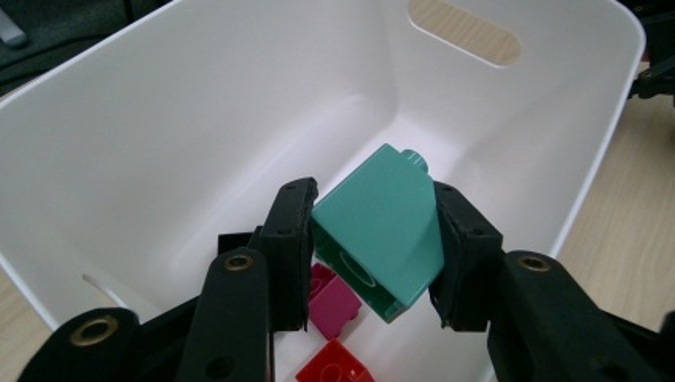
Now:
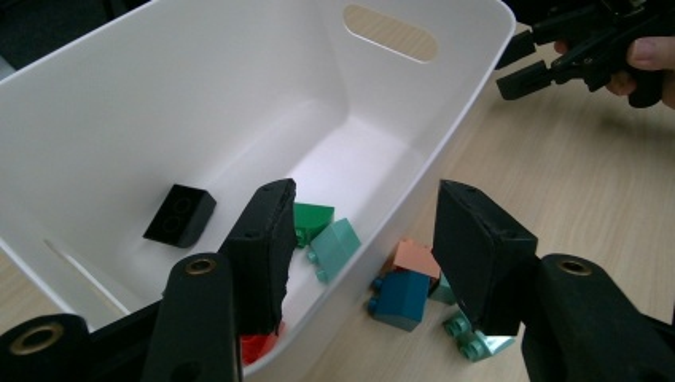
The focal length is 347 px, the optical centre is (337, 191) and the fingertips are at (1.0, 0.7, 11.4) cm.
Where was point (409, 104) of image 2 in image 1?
[472, 110]
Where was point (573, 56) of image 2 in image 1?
[665, 70]
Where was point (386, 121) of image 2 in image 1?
[439, 125]
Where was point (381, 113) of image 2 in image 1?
[435, 116]
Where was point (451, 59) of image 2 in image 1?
[535, 66]
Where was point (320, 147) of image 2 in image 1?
[363, 149]
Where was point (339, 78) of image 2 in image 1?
[391, 75]
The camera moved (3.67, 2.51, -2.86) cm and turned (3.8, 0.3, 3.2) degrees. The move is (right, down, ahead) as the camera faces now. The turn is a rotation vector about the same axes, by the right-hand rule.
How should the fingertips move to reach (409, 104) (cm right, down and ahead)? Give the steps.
Same point in image 1: (472, 110)
Lens distortion: small
Corrected for the turn = (472, 110) rotated by (-3.8, -0.3, -3.2) degrees = (464, 127)
Disparity in x = 464 - 409 = 55 px
Pixels from centre = 464 - 337 = 127 px
Depth = (focal length * move right - pixels from centre * move ahead) / disparity = (347 * 3.67 - 127 * (-2.86)) / 55 = (1273.49 - (-363.22)) / 55 = 1636.71 / 55 = 29.8 cm
Right of the camera = (x - centre x) * depth / focal length = (409 - 337) * 29.8 / 347 = 6.2 cm
Down from the camera = (y - centre y) * depth / focal length = (104 - 191) * 29.8 / 347 = -7.5 cm
Offset = (right, down, depth) - fingertips = (6.2, -7.5, 29.8) - (1.0, 0.7, 11.4) = (5.2, -8.2, 18.4) cm
Between the fingers? no
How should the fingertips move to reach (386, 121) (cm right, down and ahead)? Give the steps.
Same point in image 1: (439, 125)
Lens distortion: small
Corrected for the turn = (439, 125) rotated by (-3.8, -0.3, -3.2) degrees = (433, 143)
Disparity in x = 433 - 386 = 47 px
Pixels from centre = 433 - 337 = 96 px
Depth = (focal length * move right - pixels from centre * move ahead) / disparity = (347 * 3.67 - 96 * (-2.86)) / 47 = (1273.49 - (-274.56)) / 47 = 1548.05 / 47 = 32.9 cm
Right of the camera = (x - centre x) * depth / focal length = (386 - 337) * 32.9 / 347 = 4.6 cm
Down from the camera = (y - centre y) * depth / focal length = (121 - 191) * 32.9 / 347 = -6.6 cm
Offset = (right, down, depth) - fingertips = (4.6, -6.6, 32.9) - (1.0, 0.7, 11.4) = (3.6, -7.3, 21.5) cm
Between the fingers? no
